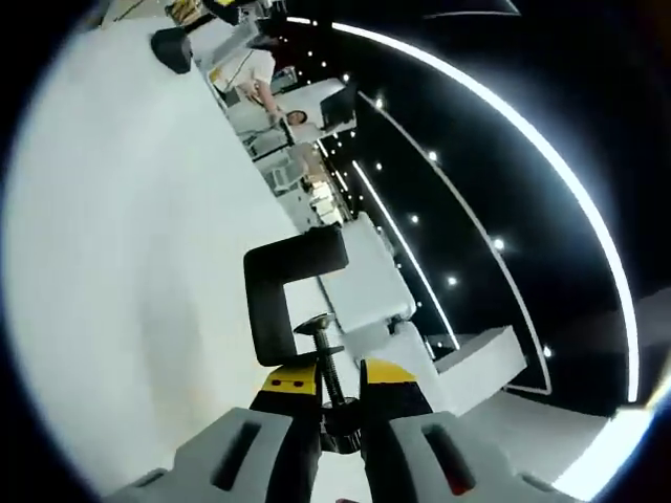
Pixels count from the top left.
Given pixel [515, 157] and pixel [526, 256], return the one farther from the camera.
pixel [526, 256]
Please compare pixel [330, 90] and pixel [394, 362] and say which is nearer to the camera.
pixel [394, 362]
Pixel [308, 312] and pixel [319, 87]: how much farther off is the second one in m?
approximately 3.40 metres
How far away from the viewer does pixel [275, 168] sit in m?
approximately 3.00 metres
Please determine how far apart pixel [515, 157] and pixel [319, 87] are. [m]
approximately 4.14 metres
